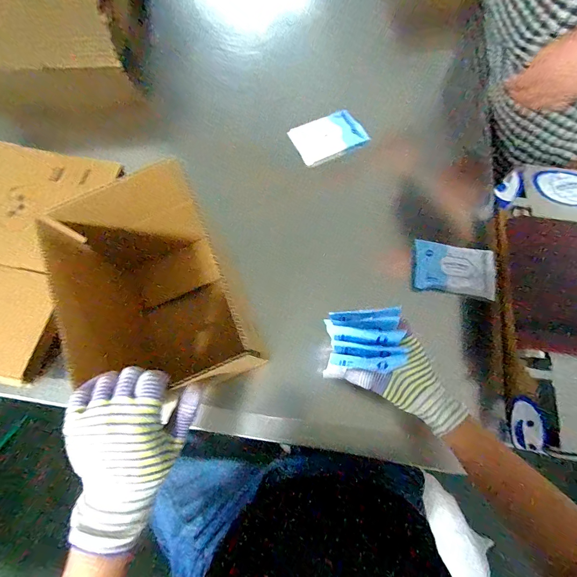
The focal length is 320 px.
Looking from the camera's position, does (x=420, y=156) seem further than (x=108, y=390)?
Yes

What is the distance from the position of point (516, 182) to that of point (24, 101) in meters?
1.108

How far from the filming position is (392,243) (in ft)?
3.351

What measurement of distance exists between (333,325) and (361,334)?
0.112 feet

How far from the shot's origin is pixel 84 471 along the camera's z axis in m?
0.273

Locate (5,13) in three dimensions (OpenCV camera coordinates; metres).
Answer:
(-0.579, -0.564, 0.663)

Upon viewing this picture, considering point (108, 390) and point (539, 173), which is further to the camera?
point (539, 173)

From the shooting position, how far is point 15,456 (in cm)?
144.6

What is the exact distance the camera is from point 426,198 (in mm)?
901

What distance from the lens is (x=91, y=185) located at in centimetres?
59.5

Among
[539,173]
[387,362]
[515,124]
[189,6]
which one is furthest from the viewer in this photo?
[189,6]

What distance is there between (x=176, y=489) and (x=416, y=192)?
0.924 m

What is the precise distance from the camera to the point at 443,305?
61.6cm

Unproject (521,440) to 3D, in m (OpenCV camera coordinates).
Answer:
(0.329, 0.214, 0.456)

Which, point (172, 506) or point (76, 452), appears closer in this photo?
point (76, 452)

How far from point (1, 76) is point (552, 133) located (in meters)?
1.199

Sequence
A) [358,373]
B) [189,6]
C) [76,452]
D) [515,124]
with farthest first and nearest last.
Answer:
[189,6] → [515,124] → [358,373] → [76,452]

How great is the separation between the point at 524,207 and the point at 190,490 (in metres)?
0.729

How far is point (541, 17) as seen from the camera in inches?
20.88

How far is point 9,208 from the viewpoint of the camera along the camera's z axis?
1.797ft

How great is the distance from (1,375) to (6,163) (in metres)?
0.360

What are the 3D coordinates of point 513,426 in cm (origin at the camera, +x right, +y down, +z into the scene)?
(33.1, 20.3, 47.5)

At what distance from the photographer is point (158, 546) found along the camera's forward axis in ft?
1.722
